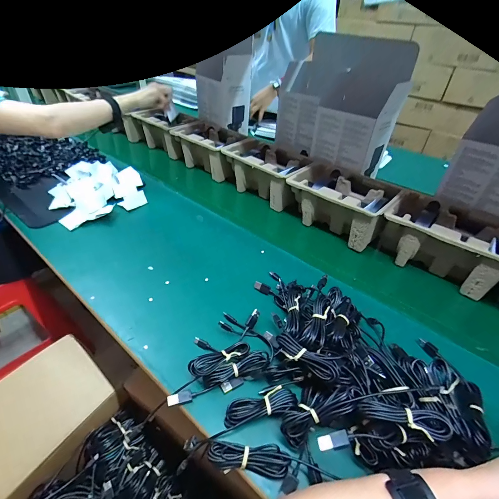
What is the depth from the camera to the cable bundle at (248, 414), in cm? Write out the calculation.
Opposite edges: (210, 437), (294, 408)
Actual size across the line of sight: about 11.2 cm
Apparent size = sqrt((294 - 210)^2 + (437 - 408)^2) = 89 px
Focal length: about 280 px
Depth = focal length * actual size / apparent size = 280 * 11.2 / 89 = 35.2 cm
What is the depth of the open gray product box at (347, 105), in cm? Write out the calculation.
Opposite edges: (362, 36), (322, 161)
Actual size across the line of sight: about 34.3 cm
Apparent size = sqrt((362 - 322)^2 + (161 - 36)^2) = 131 px
Depth = focal length * actual size / apparent size = 280 * 34.3 / 131 = 73.3 cm
